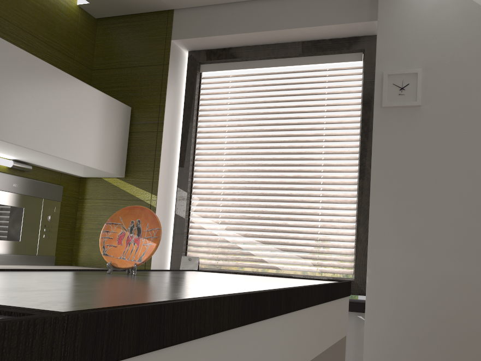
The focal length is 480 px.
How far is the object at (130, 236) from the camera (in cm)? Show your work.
Endpoints: (131, 205), (131, 274)
True size ≈ 19.0 cm
Size in pixels = 274 - 205 = 69 px
Depth = focal length * true size / size in pixels = 480 * 19.0 / 69 = 132.2 cm
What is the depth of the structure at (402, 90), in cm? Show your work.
Endpoints: (382, 87), (421, 87)
True size ≈ 18.8 cm
Size in pixels = 421 - 382 = 39 px
Depth = focal length * true size / size in pixels = 480 * 18.8 / 39 = 231.4 cm
